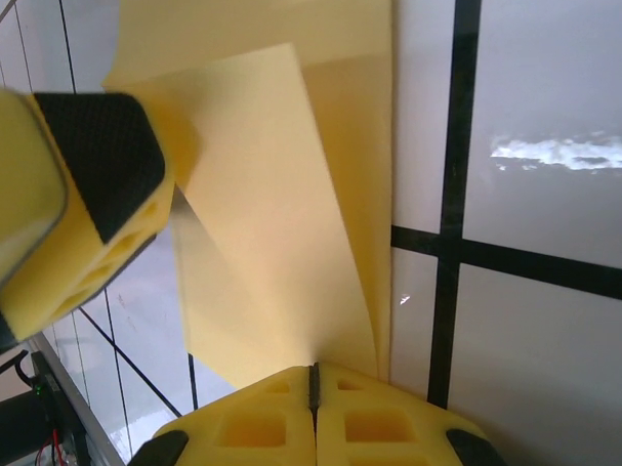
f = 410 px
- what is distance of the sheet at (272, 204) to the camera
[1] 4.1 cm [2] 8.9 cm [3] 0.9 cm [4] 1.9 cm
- [2] 8.9 cm
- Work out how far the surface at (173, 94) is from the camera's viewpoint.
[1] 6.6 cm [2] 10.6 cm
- [2] 10.6 cm
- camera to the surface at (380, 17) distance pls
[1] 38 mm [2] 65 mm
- [2] 65 mm
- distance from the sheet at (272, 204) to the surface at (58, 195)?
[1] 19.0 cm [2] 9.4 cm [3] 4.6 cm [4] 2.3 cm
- [3] 4.6 cm
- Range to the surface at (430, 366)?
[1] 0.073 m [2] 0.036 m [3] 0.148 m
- [1] 0.073 m
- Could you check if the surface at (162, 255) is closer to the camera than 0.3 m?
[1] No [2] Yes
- [2] Yes
